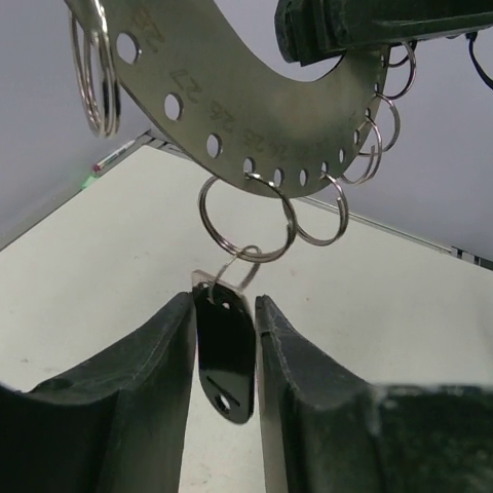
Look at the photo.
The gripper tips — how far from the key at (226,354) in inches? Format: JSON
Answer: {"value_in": 1.0}
